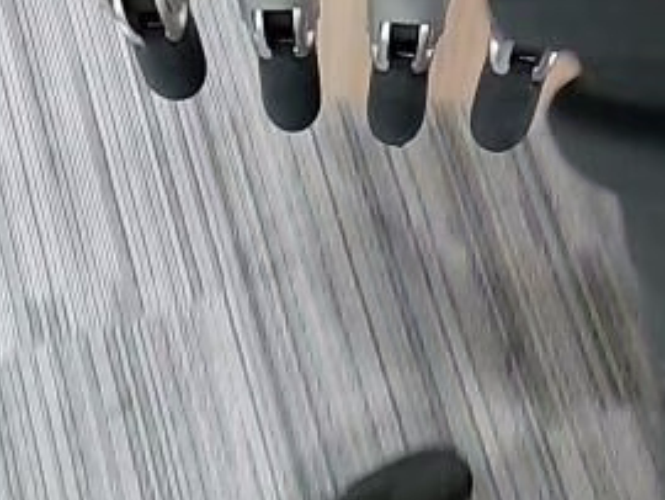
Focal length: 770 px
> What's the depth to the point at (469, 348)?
Relative to the camera, the point at (469, 348) sits at a depth of 67.2 cm.
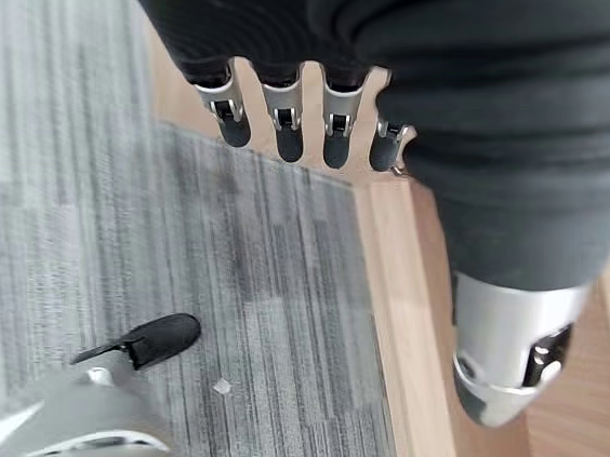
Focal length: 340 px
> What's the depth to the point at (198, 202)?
Relative to the camera, the point at (198, 202) sits at a depth of 61.5 cm.
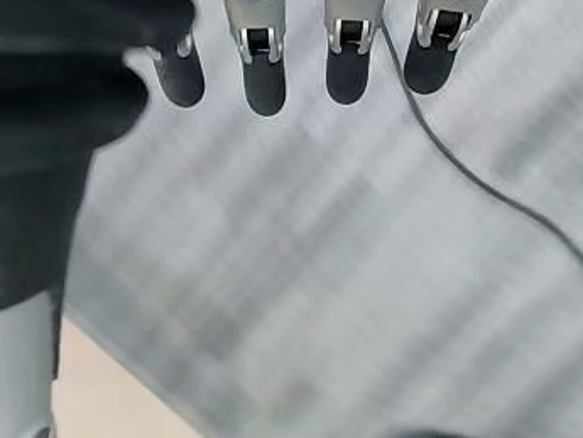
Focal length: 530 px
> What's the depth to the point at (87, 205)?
Relative to the camera, the point at (87, 205) sits at a depth of 74.9 cm.
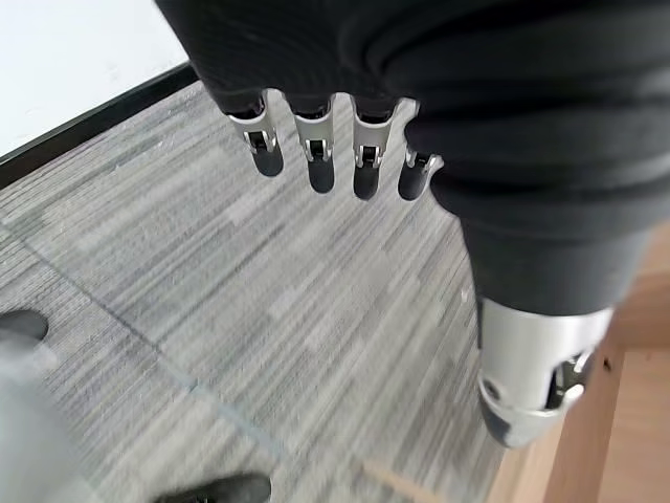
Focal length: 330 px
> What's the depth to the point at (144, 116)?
Relative to the camera, the point at (144, 116) sits at a depth of 59.7 cm.
